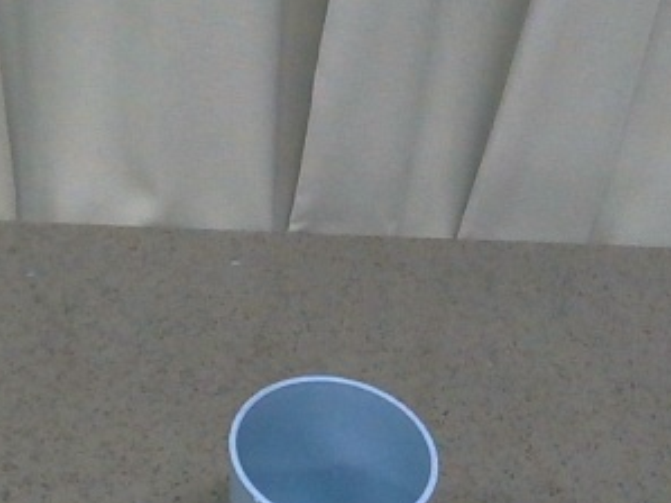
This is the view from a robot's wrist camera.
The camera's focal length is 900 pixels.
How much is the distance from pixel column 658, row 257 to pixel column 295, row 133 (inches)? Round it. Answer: 12 in.
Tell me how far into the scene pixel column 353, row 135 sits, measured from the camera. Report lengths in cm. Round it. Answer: 63 cm.
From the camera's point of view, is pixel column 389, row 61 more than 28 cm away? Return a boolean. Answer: True
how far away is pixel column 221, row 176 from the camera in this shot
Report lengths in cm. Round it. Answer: 64 cm.
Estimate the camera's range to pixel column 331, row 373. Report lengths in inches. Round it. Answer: 21 in.
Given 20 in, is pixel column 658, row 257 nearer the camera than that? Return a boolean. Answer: False
